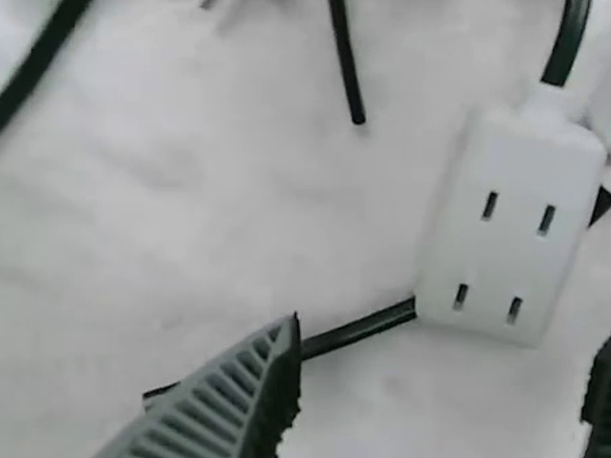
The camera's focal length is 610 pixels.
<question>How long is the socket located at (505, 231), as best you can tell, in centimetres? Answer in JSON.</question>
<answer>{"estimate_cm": 5.6}</answer>
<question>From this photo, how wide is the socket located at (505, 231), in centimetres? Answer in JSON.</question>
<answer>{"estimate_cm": 3.2}</answer>
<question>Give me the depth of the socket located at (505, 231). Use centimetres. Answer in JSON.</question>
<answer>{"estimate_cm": 14.0}</answer>
